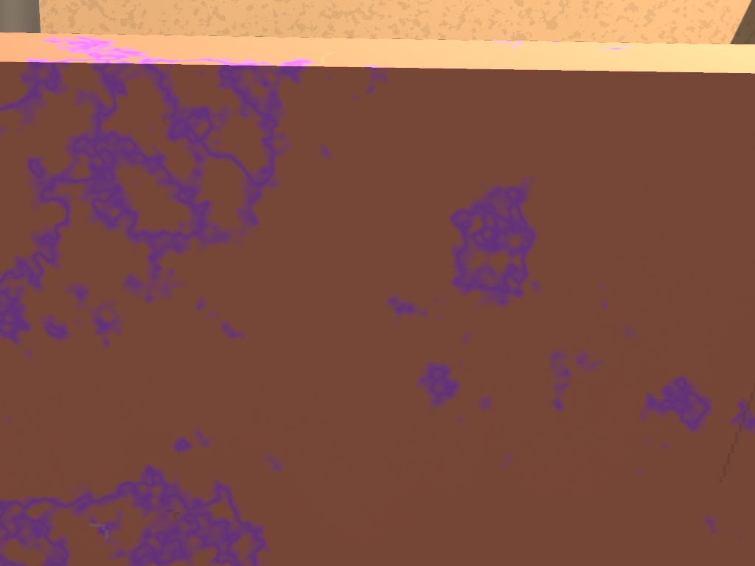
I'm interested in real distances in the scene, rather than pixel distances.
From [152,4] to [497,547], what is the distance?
90.9 centimetres

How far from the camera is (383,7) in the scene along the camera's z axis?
132.3 cm

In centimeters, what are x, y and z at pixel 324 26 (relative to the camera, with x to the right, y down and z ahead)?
(-2.4, -11.7, 132.6)

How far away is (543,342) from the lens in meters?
0.43

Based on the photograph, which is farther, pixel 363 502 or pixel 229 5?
pixel 229 5

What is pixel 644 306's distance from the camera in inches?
16.94

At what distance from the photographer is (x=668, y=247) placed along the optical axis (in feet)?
1.40

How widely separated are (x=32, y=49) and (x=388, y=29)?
90.8cm

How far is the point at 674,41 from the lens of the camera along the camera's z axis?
132.3 centimetres

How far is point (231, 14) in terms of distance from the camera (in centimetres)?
132.6

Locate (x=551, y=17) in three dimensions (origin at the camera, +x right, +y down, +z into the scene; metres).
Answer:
(0.079, -0.121, 1.322)

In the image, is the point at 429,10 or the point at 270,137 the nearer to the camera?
the point at 270,137

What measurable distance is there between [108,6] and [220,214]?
917 mm

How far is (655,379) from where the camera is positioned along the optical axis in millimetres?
434

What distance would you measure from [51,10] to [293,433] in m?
0.92

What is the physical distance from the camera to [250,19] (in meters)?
1.33

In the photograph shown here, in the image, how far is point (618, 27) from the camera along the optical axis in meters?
1.32

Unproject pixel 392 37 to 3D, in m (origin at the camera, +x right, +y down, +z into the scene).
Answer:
(0.007, -0.112, 1.327)

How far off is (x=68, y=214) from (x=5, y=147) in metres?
0.01

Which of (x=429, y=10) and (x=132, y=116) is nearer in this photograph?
(x=132, y=116)

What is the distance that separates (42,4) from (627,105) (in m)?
0.93
